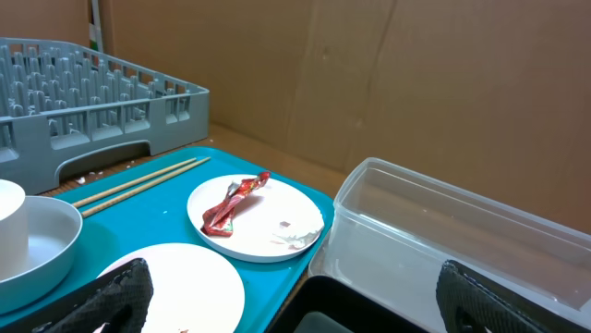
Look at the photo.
Which side of the wooden chopstick at column 127, row 194 do I nudge, right or left, so it ends up closer to the middle of the image?
A) right B) left
B

Which way should the camera turn, right or left, for the wooden chopstick at column 127, row 194 to still be visible after whatever is at the centre of the current view has left the frame?
A) left B) right
A

